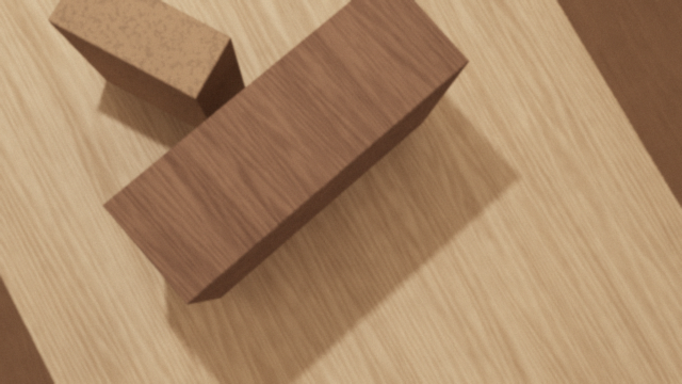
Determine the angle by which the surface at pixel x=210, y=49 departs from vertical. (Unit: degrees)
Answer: 90°
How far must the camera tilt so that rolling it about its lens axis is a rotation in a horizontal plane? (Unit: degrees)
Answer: 8°
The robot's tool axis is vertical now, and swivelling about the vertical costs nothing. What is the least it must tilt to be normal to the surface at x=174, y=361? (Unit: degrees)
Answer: 0°
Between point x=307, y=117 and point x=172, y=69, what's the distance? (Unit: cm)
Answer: 11 centimeters
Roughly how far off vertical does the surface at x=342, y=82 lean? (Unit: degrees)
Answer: 90°
